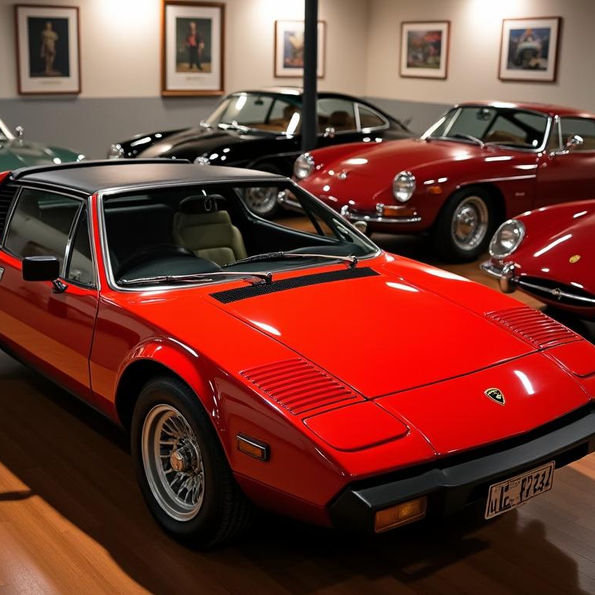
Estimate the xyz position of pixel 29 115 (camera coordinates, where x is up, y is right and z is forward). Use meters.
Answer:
(2.62, -3.85, 12.89)

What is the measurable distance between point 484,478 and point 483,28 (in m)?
12.3

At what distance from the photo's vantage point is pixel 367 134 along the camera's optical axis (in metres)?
10.6

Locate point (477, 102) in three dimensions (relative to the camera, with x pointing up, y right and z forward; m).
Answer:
(1.91, 1.77, 8.96)

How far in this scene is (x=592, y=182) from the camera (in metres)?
8.79

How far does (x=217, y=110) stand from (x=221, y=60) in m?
3.65

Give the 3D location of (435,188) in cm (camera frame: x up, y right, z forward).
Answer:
(95, 121, 794)

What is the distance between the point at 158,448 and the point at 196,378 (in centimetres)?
48

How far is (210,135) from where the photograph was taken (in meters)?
10.2

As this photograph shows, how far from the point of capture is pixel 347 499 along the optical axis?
2616 millimetres

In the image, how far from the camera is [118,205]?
4088 mm

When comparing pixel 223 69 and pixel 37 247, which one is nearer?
pixel 37 247

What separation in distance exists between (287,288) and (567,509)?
1.43m

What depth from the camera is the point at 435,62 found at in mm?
14837

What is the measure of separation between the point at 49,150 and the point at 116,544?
5.73m

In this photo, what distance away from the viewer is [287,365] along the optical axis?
2.98 m

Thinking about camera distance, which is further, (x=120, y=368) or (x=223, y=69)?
(x=223, y=69)

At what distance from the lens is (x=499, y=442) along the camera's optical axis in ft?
9.46

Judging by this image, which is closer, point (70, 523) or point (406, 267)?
point (70, 523)

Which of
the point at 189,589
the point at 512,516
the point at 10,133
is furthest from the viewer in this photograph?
the point at 10,133

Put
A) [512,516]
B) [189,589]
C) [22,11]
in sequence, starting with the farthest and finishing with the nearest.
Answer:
[22,11], [512,516], [189,589]

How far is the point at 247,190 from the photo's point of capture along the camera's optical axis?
9.66 metres

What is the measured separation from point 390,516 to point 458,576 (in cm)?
62
